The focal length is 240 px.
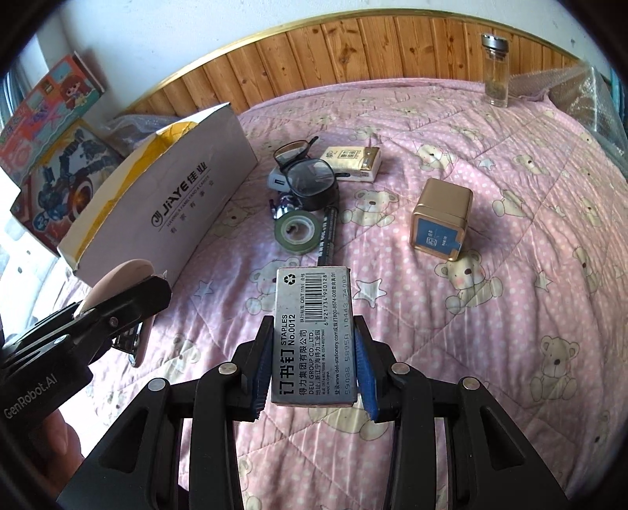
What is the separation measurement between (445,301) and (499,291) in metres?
0.054

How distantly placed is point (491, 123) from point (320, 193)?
385 millimetres

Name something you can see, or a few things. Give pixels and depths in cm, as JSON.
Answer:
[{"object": "staple box", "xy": [314, 334], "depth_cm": 10.7}]

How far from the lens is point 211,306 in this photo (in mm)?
233

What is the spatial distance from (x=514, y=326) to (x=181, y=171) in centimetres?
37.5

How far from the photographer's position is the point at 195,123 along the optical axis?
33.9 cm

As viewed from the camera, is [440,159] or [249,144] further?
[249,144]

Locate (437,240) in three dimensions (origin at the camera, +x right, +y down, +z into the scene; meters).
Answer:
(0.108, -0.017, 0.186)

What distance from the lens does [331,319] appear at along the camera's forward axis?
0.361 ft

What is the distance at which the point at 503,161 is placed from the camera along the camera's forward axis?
0.798 feet

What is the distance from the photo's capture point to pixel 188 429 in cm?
15.7

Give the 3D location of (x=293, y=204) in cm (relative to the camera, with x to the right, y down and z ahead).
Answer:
(-2.0, -6.3, 27.2)

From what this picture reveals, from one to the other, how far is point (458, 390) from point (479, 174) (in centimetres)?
27.4

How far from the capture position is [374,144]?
0.327 meters

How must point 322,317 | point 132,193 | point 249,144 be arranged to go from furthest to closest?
point 249,144, point 132,193, point 322,317

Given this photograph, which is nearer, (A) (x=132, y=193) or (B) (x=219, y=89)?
(A) (x=132, y=193)

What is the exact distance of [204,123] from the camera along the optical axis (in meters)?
0.257

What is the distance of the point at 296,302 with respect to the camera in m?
0.116
